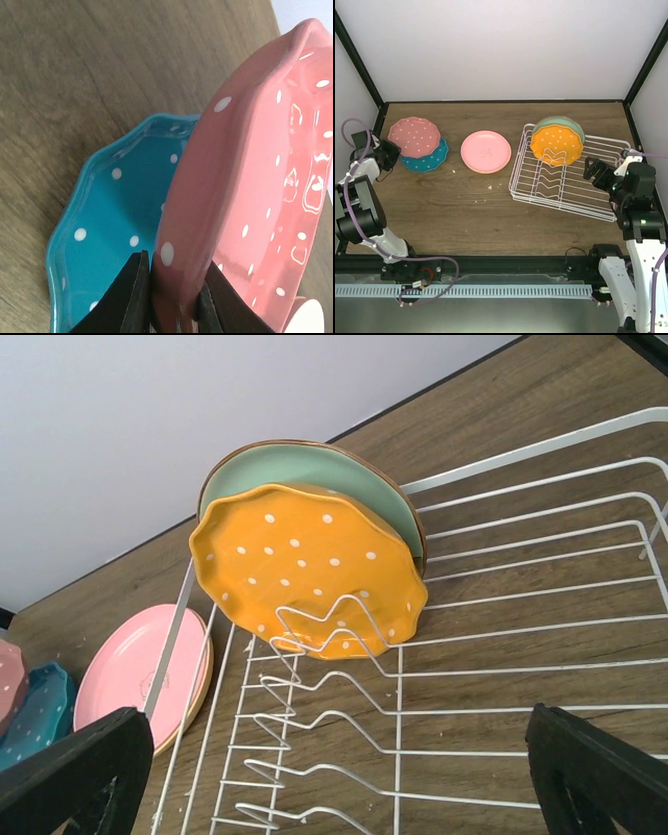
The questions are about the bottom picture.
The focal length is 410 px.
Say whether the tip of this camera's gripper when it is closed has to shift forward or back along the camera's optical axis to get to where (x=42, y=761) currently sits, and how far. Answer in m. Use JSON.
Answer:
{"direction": "back", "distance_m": 0.029}

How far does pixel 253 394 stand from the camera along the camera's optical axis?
1.868ft

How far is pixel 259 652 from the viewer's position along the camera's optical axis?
18.09 inches

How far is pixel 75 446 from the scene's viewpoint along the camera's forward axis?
597 mm

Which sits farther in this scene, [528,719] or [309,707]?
[309,707]

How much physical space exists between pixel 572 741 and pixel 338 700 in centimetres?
31.9

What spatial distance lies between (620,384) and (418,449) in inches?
8.27

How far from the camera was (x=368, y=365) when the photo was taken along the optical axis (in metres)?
0.557

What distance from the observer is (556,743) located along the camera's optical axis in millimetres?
81

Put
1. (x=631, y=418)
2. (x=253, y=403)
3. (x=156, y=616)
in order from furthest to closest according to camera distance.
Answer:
1. (x=253, y=403)
2. (x=156, y=616)
3. (x=631, y=418)

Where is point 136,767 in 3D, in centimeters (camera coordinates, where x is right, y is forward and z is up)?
(-4.3, 8.9, -4.0)

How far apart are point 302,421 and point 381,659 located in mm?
400

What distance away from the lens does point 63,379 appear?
52.4cm

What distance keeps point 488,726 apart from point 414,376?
0.486 meters

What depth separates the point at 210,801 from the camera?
39.4cm

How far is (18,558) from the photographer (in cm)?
75.9

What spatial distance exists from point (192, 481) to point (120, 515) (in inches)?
6.04

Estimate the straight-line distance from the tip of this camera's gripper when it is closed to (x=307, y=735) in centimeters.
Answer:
30.5

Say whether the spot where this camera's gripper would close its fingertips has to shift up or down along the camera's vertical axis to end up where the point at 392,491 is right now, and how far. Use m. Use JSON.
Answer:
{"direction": "up", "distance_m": 0.101}

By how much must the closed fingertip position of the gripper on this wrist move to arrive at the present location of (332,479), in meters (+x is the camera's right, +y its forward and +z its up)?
(-0.001, 0.198, 0.111)

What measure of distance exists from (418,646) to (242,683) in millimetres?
201

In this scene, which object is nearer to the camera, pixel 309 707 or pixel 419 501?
pixel 309 707

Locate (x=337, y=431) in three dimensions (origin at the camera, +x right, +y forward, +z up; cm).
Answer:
(0.9, 63.0, 23.9)

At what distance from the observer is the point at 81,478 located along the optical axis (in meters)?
0.641

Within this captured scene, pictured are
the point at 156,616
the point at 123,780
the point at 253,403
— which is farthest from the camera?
the point at 253,403

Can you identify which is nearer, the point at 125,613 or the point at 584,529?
the point at 584,529

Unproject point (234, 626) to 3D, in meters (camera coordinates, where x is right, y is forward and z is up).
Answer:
(-0.112, 0.469, -0.047)
